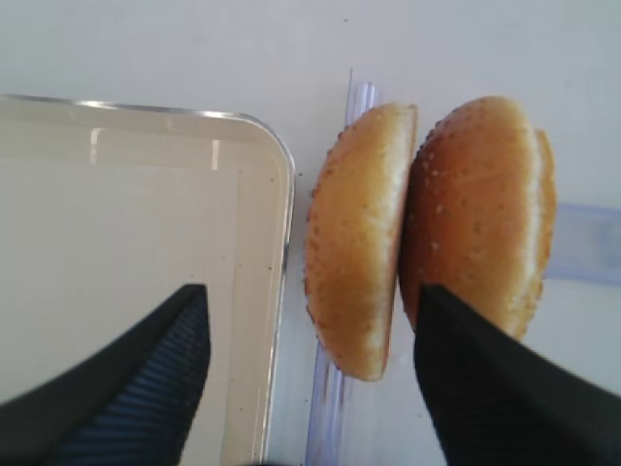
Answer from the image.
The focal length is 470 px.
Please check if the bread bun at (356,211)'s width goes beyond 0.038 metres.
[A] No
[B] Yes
A
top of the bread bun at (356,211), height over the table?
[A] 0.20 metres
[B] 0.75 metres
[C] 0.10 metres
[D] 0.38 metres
C
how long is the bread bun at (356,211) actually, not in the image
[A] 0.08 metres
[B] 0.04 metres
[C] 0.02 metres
A
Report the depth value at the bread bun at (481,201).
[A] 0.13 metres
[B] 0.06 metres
A
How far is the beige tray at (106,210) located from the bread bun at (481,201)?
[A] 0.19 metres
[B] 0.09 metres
A
